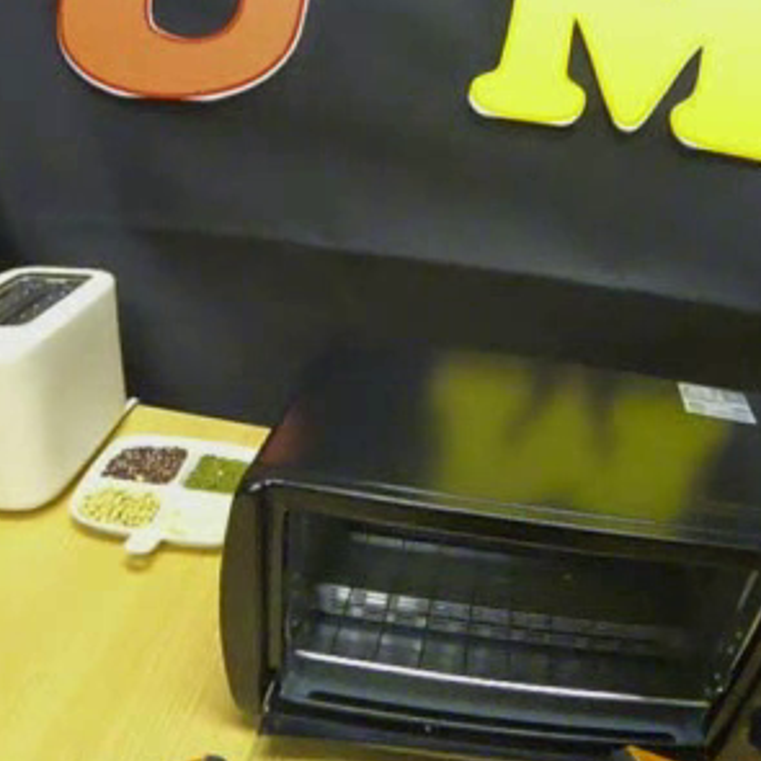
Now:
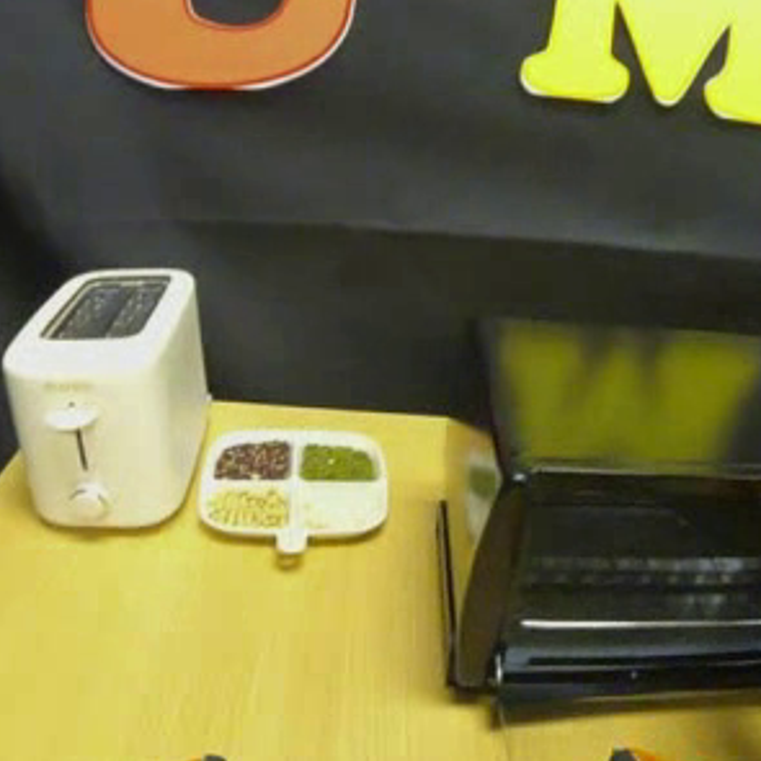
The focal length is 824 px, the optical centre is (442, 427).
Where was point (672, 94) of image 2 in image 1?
[633, 119]
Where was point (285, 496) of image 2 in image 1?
[158, 500]
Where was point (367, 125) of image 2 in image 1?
[317, 140]
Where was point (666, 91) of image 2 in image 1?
[627, 116]
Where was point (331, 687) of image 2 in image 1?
[117, 686]
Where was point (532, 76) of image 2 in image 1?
[482, 95]
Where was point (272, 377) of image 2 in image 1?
[198, 388]
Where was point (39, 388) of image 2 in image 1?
out of view
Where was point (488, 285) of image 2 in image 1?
[422, 310]
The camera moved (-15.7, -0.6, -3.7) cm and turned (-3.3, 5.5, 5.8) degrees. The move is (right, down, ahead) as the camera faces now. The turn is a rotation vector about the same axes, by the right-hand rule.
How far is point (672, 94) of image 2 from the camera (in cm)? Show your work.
In image 1: (633, 119)
Lens distortion: too large to triangulate
Depth by eye ≈ 76.9 cm
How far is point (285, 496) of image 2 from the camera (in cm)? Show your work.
In image 1: (158, 500)
Lens distortion: too large to triangulate
Depth by eye ≈ 64.9 cm
